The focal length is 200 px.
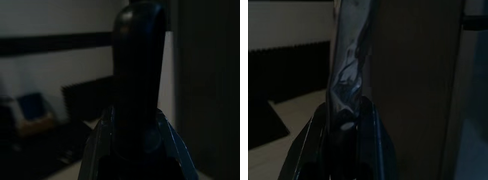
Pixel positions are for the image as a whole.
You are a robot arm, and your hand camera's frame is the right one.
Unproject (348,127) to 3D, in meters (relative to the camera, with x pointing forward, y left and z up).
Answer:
(0.073, 0.007, -0.013)

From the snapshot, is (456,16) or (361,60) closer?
(361,60)

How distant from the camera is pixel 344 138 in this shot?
0.074m

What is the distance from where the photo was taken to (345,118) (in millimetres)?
72

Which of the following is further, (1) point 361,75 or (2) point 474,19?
(2) point 474,19

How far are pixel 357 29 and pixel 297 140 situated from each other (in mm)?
45

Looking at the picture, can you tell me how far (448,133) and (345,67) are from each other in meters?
0.686

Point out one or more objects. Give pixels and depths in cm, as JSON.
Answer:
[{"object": "pole", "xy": [350, 59], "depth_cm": 6.7}]

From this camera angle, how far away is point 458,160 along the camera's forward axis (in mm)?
687

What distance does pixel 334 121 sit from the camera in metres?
0.071

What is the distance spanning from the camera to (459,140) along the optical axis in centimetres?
65.5

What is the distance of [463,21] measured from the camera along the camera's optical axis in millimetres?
550

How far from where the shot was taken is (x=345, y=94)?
2.71 inches

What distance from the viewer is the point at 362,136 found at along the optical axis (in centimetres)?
7.0

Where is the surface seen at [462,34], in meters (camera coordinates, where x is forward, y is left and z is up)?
(0.558, -0.269, 0.157)

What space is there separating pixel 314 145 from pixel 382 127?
0.082ft

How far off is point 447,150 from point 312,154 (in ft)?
2.365

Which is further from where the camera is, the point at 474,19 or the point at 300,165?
the point at 474,19
